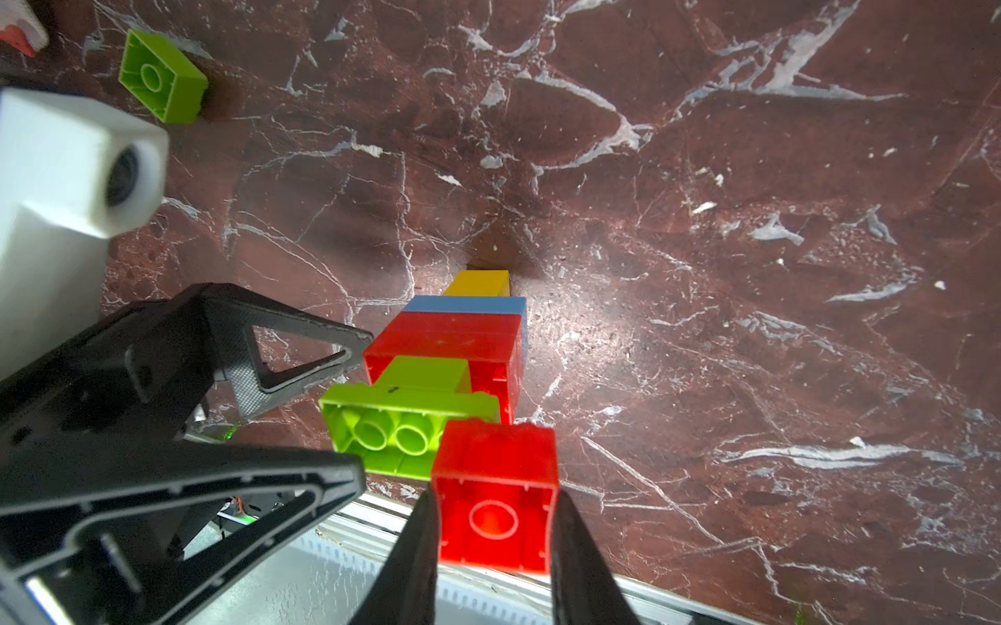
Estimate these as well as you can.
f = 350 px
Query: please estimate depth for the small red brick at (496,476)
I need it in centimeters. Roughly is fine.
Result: About 9 centimeters from the camera.
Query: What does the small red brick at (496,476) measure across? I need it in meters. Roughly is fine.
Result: Maybe 0.03 meters.
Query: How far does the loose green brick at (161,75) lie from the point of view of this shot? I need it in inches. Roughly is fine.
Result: Roughly 8 inches.
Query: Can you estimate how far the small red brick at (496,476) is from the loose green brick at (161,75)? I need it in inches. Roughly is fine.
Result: About 11 inches.
